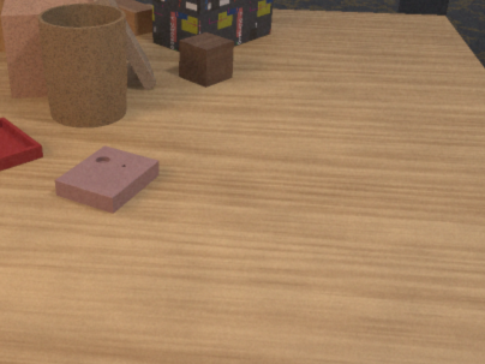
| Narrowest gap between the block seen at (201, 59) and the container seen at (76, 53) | 96 mm |
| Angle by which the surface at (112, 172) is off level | 0 degrees |
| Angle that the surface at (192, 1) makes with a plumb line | 0 degrees |
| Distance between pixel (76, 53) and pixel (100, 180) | 147 mm |
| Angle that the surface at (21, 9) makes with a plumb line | 90 degrees |
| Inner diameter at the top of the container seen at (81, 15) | 78 mm |
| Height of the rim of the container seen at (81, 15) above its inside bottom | 97 mm |
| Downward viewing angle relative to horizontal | 30 degrees |
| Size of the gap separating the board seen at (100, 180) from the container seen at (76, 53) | 70 mm |
